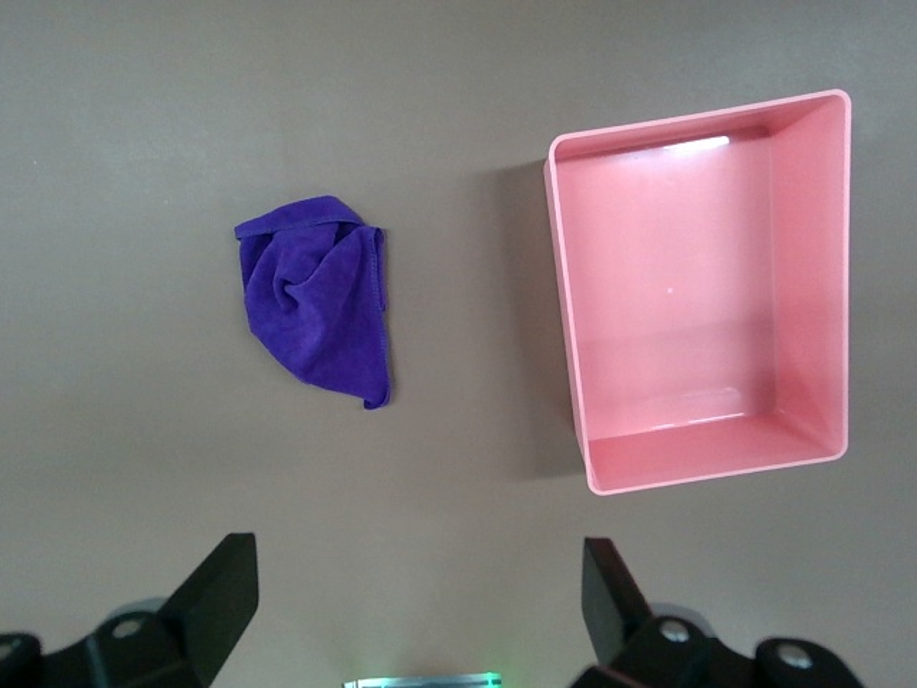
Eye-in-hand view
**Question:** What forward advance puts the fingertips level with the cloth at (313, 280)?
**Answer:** 36.4 centimetres

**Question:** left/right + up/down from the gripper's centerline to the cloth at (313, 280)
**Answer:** 12.4 centimetres to the left, 8.0 centimetres up

